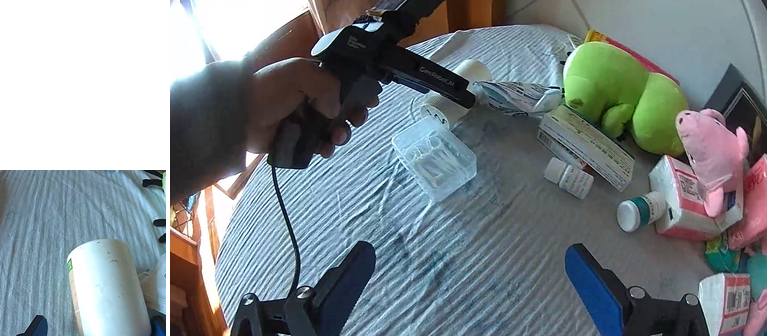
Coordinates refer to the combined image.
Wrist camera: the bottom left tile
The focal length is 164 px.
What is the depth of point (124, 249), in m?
0.112
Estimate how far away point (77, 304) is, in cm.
10.8
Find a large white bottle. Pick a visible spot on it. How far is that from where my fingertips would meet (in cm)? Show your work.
Where the fingertips would meet: at (99, 316), depth ≈ 13.1 cm
Large white bottle: at (107, 293), depth ≈ 9.8 cm
Forward = object depth - fingertip depth = 9.8 - 13.1 = -3.3 cm
Right of the fingertips ≈ 0.5 cm
Down from the fingertips ≈ -2.3 cm
Total distance = √(forward² + right² + down²) = √((-3.3)² + 0.5² + (-2.3)²) = 4.1 cm
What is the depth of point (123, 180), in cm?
23.1
